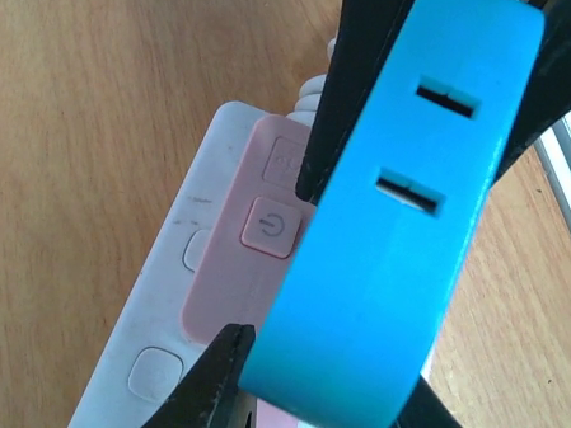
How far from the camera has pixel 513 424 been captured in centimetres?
20.4

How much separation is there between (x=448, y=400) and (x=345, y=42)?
169 mm

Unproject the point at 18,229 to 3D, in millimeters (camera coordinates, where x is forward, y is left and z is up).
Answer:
(196, 104, -6)

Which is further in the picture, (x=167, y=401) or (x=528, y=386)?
(x=528, y=386)

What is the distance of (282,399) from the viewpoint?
54 mm

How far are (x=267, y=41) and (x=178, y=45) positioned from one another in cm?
4.2

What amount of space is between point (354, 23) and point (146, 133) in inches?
5.98

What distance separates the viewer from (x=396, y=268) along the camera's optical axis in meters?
0.05

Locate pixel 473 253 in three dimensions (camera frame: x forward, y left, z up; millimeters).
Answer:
(222, -85, -18)

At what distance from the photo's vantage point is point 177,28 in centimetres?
23.1

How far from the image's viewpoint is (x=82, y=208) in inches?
7.95

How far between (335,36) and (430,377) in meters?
0.16

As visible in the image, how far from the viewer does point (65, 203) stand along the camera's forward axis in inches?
7.94

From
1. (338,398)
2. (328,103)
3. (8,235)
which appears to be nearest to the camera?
(338,398)

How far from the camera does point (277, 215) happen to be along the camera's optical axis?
121mm

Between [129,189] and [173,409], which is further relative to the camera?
[129,189]

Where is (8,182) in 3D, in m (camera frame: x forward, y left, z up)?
(0.200, 0.110, 0.013)

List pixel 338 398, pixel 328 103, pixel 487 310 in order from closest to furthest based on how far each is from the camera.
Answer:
pixel 338 398
pixel 328 103
pixel 487 310

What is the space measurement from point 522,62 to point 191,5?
0.21 meters

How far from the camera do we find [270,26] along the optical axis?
9.41 inches

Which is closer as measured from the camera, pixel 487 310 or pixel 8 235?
pixel 8 235

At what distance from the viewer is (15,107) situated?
209 mm
